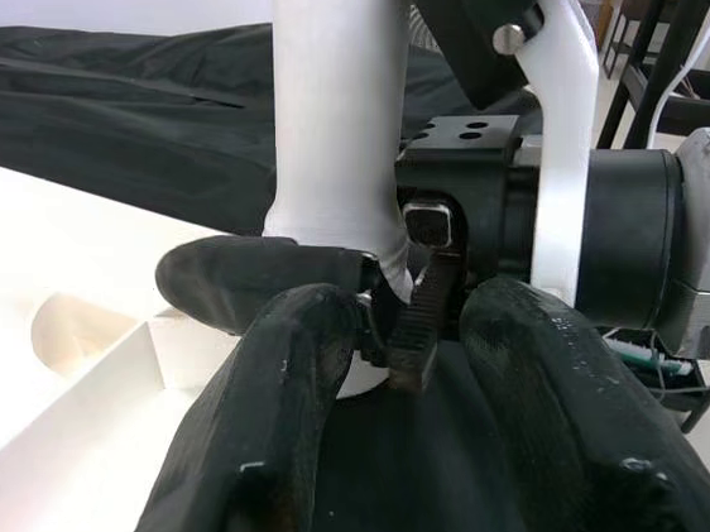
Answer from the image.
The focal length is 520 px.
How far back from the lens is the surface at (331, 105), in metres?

0.128

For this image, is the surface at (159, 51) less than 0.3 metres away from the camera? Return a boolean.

false

